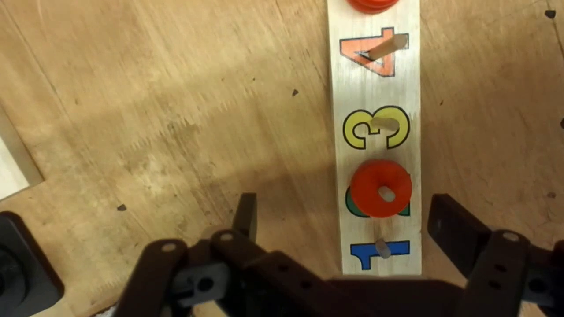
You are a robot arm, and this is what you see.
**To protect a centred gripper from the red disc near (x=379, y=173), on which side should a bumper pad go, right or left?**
right

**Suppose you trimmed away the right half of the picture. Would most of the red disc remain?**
no

